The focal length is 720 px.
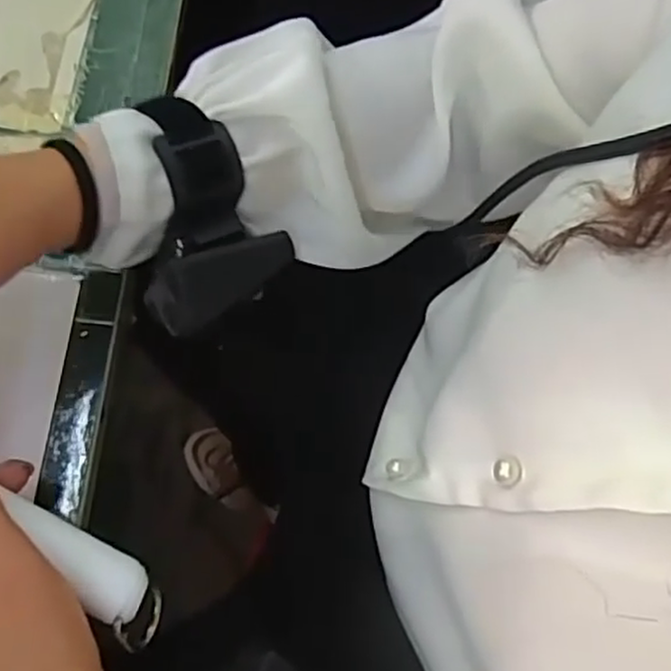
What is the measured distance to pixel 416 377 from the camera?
1.173ft

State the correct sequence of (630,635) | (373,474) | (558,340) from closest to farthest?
(630,635) < (558,340) < (373,474)

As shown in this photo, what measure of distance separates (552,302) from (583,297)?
0.010 metres

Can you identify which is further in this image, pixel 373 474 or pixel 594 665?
pixel 373 474

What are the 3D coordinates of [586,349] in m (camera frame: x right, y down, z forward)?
(0.075, 0.003, 0.245)

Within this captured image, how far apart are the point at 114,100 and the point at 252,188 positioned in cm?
13.2

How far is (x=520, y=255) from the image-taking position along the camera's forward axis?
10.12 inches

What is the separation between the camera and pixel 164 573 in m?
1.126

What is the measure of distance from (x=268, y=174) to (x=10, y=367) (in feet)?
0.527

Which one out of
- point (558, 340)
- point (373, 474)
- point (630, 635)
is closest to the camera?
point (630, 635)

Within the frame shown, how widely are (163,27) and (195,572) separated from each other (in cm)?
92.1

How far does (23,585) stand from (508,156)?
0.889 ft

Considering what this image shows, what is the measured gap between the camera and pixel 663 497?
0.714 feet

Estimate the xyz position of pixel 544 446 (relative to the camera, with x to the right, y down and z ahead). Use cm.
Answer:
(6.3, 3.3, 25.2)

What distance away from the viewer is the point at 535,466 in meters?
0.252

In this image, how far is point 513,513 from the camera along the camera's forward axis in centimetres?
26.0

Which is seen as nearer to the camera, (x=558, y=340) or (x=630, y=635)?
(x=630, y=635)

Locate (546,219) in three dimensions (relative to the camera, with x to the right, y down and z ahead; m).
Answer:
(0.067, -0.040, 0.252)

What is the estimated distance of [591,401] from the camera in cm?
24.1

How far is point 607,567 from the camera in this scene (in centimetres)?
22.7

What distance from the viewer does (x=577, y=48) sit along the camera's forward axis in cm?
29.3

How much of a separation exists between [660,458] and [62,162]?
0.736 feet
